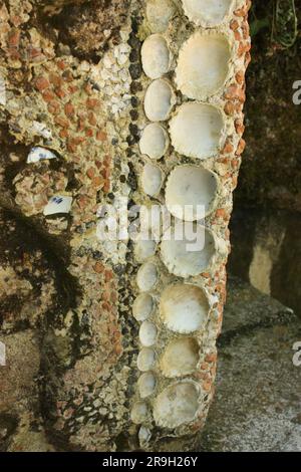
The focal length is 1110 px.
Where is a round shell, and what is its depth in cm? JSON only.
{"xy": [203, 65], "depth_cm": 99.9}
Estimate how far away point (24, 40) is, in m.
0.940
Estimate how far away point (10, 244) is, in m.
1.021
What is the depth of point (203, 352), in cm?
109.8
